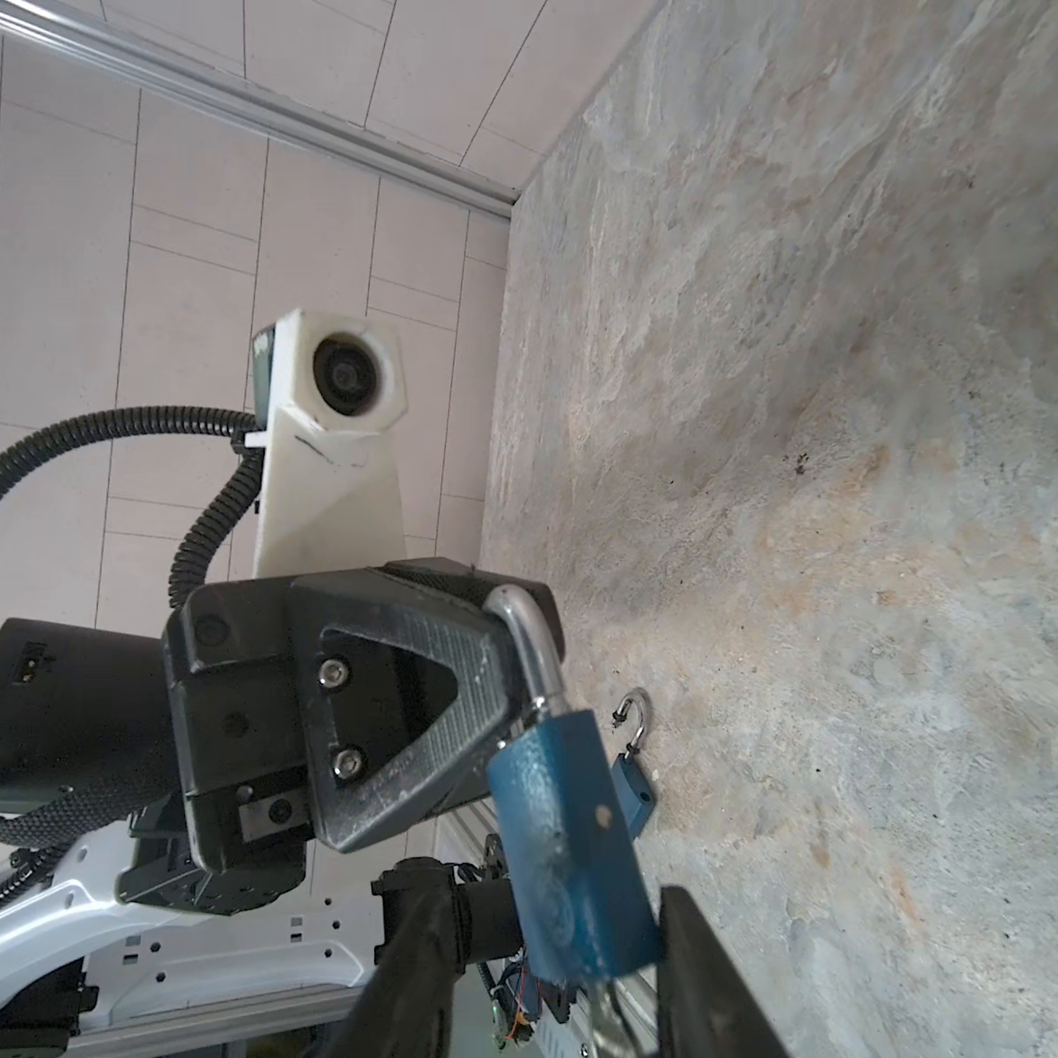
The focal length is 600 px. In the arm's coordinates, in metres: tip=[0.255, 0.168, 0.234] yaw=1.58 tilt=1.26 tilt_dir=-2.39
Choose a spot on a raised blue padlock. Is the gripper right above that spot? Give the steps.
Raised blue padlock: at (572, 840)
Spot straight below the gripper: (575, 922)
Offset right in the picture ≈ 0.003 m
Offset up in the picture ≈ 0.012 m
Picture right, in the arm's axes = (cos(yaw), sin(yaw)) = (cos(1.58), sin(1.58)) = (-0.009, 1.000)
Picture up, in the arm's axes = (-sin(yaw), cos(yaw)) = (-1.000, -0.009)
Move = offset right × picture right + offset up × picture up = 0.003 × (-0.009, 1.000) + 0.012 × (-1.000, -0.009) = (-0.012, 0.003) m
Target = tip + move = (0.255, 0.168) + (-0.012, 0.003) = (0.243, 0.171) m
Length of the move = √((-0.012)² + 0.003²) = 0.012 m
Lined up (within 0.02 m)? 0.012 < 0.02, so yes
